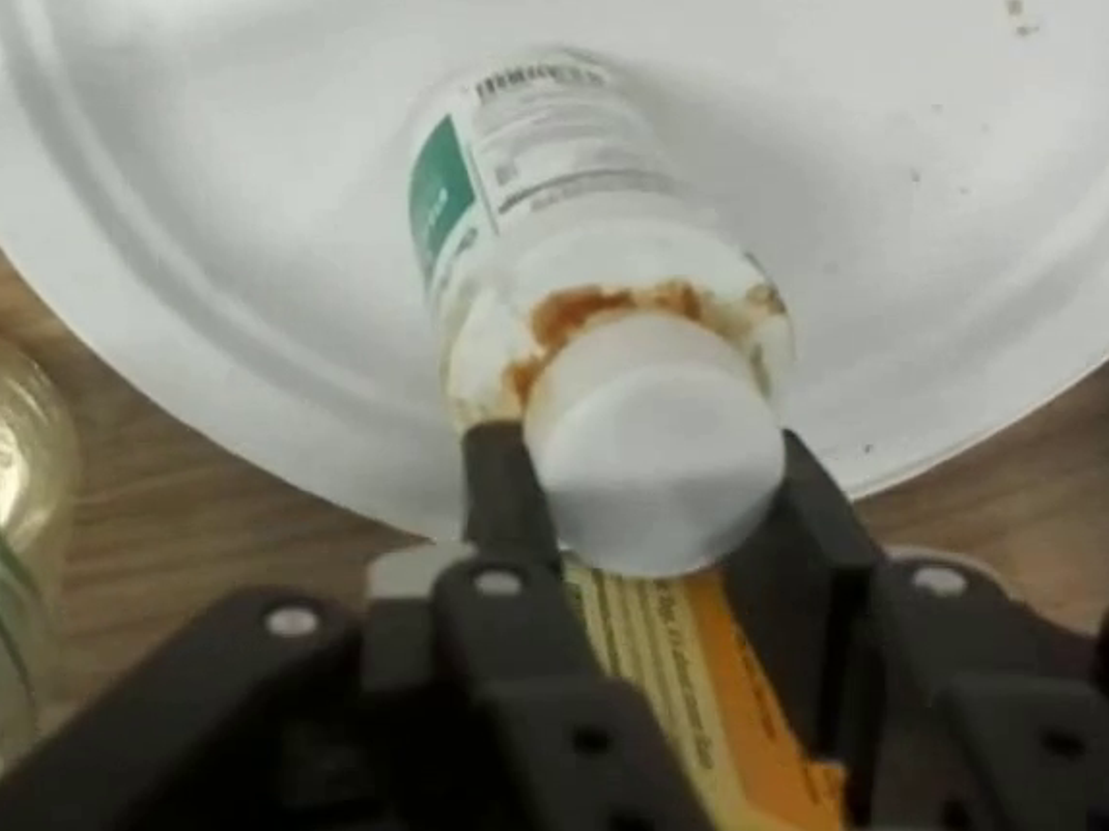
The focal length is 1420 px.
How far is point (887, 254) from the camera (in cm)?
23.7
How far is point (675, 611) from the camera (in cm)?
24.6
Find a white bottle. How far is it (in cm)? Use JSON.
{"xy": [601, 304], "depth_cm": 16.2}
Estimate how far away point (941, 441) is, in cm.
23.6
